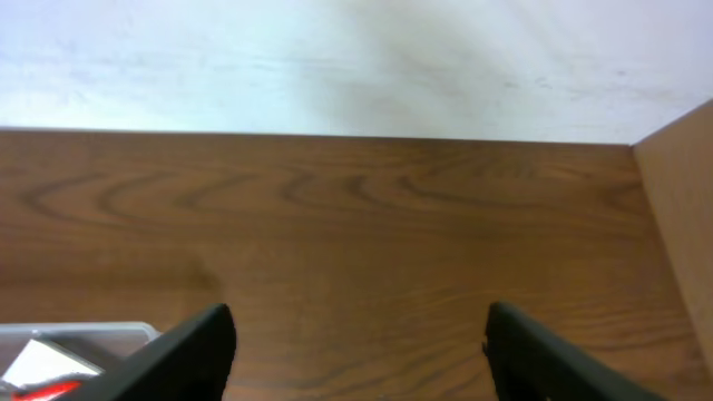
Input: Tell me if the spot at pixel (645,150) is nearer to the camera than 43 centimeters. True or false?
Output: false
